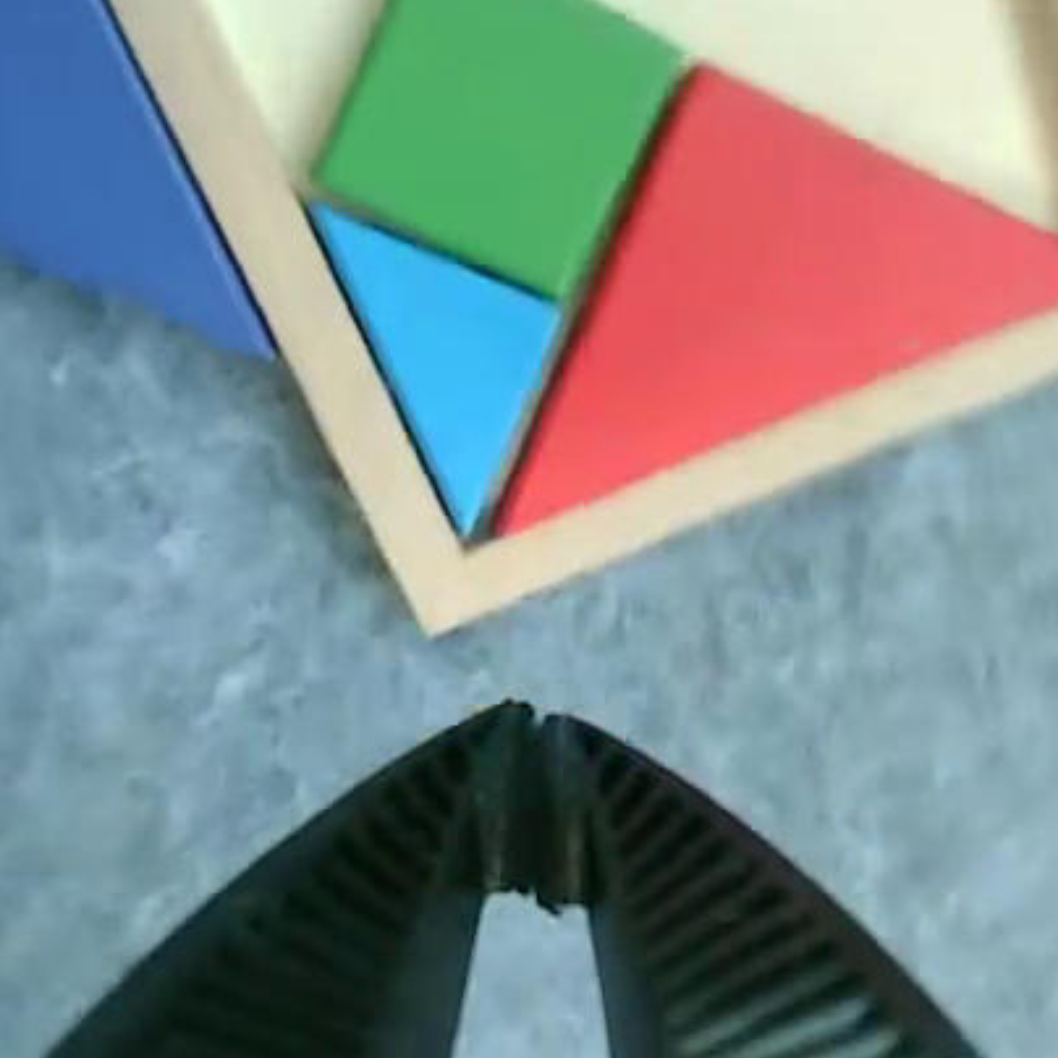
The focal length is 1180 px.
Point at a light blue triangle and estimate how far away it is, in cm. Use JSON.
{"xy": [459, 339], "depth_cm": 15.5}
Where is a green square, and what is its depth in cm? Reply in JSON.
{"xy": [506, 103], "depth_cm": 14.7}
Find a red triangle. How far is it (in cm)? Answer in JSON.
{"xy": [789, 265], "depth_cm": 16.0}
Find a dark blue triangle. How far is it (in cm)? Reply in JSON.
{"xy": [40, 155], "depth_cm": 14.1}
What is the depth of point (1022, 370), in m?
0.171
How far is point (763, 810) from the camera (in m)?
0.192
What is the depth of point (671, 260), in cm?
15.7
